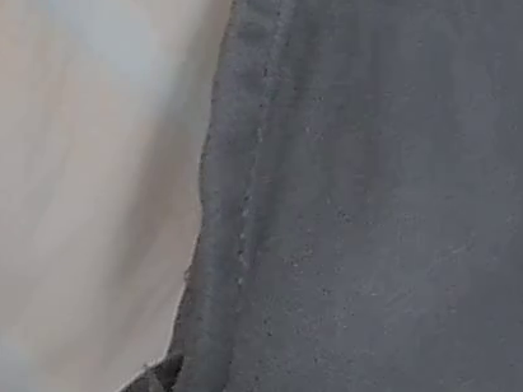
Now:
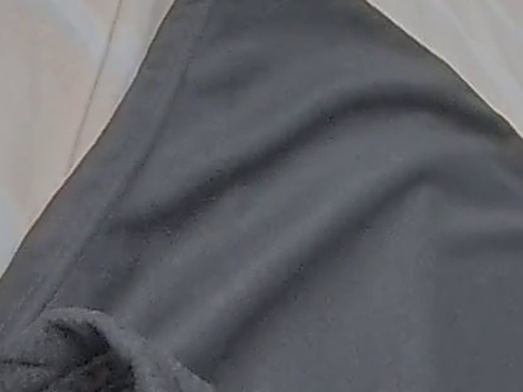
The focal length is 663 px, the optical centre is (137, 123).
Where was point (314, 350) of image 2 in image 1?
[505, 10]
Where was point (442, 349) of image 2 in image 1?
out of view
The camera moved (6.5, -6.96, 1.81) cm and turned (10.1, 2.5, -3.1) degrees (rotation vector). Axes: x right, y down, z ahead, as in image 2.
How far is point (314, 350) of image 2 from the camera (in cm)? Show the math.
Same point in image 1: (505, 10)
Lens distortion: too large to triangulate
Estimated depth ≈ 20.9 cm
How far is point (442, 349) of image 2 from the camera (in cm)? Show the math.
Same point in image 1: out of view, so can't triangulate
Estimated depth ≈ 24.1 cm
